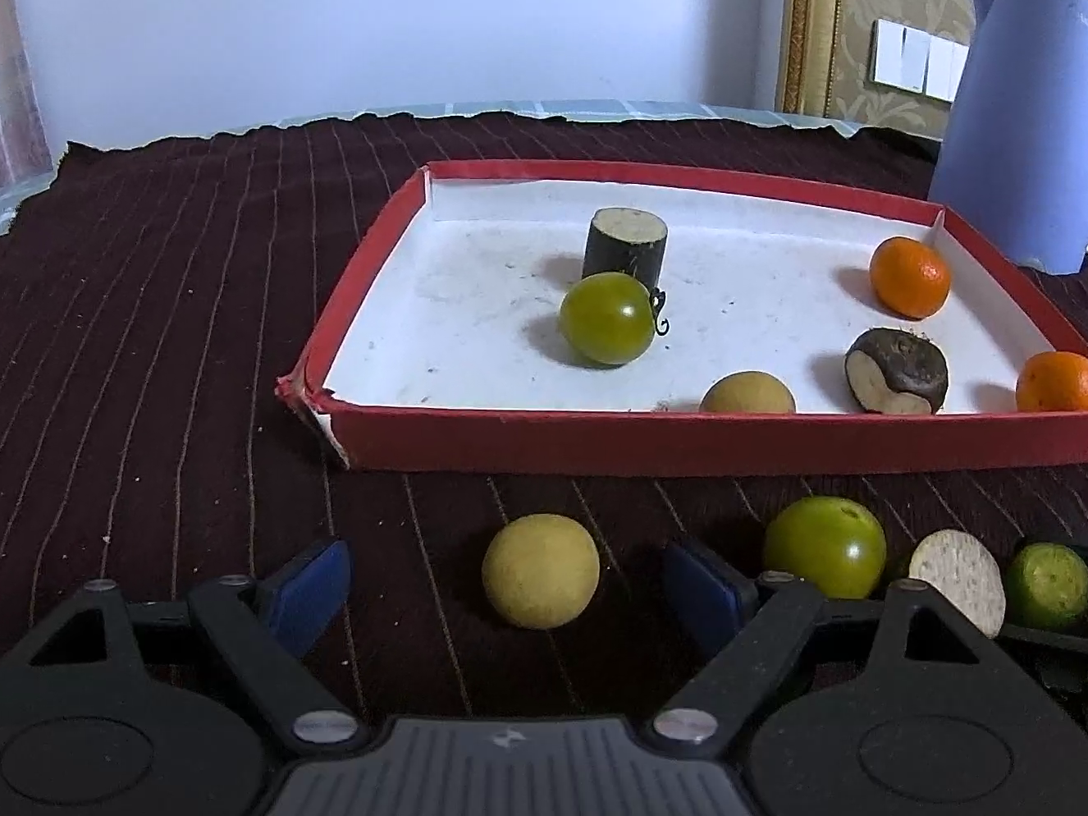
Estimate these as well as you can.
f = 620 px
need distance the dark striped cloth at <82, 413> to the small yellow round fruit at <542, 565>
In meters, please. No need to be exact. approx 0.20 meters
what's the real distance the red-rimmed white tray at <437, 361> to the orange at <907, 272>
In meters, please. No need to be exact. I'd say 0.21 meters.
Can you tell me whether the dark striped cloth or the small yellow round fruit at <542, 565> is closer to the camera? I'd say the small yellow round fruit.
The small yellow round fruit at <542, 565> — how wide is it in reality (meters)? No need to be exact. Best guess: 0.03 meters.
What's the z-distance of the orange at <907, 272> from the camera (meters)? No need to be exact. 0.23 meters.
